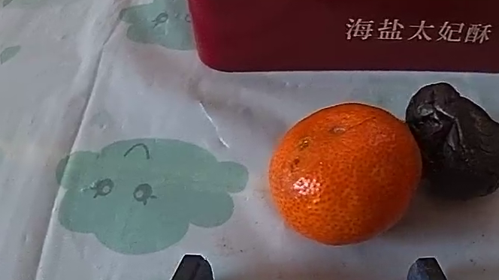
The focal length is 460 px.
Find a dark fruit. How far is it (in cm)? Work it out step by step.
Location: (464, 141)
Endpoints: (442, 82), (480, 195)
Size in the image = sqrt((480 - 442)**2 + (195 - 82)**2) = 119 px
Physical size ~ 3.6 cm
Distance from the camera = focal length * physical size / size in the image = 460 * 3.6 / 119 = 13.9 cm
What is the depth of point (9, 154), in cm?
15.2
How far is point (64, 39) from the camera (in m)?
0.194
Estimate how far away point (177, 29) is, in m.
0.195
